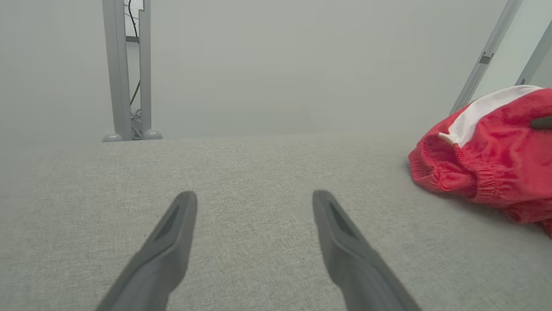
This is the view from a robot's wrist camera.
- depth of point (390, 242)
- It's 23.7 cm away.
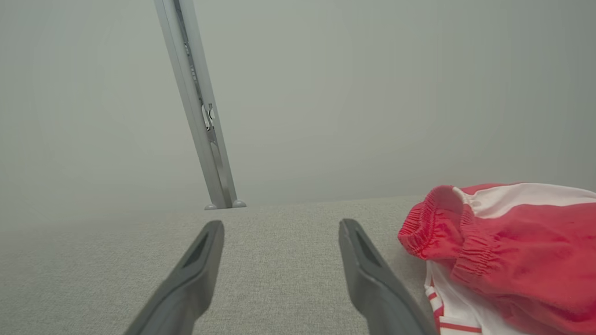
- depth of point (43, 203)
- It's 80.6 cm away.
